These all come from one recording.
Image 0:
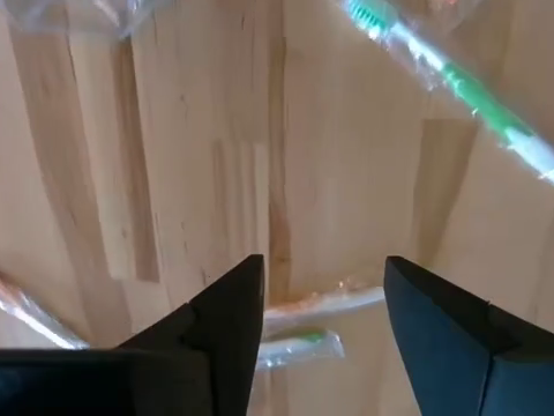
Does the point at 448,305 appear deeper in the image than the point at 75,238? no
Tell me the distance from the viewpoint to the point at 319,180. 23.9cm
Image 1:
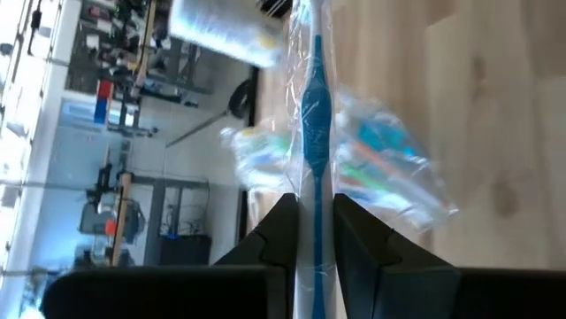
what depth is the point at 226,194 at 279.1cm
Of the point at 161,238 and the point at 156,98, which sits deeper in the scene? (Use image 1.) the point at 156,98
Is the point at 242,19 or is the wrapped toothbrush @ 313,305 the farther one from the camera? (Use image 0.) the wrapped toothbrush @ 313,305
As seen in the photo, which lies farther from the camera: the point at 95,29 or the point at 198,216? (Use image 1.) the point at 95,29
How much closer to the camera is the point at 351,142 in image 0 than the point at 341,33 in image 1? 22.6cm
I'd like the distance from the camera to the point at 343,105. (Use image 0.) 22.2cm
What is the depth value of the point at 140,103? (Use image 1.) 391.6cm
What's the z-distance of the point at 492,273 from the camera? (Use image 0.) 23.5cm
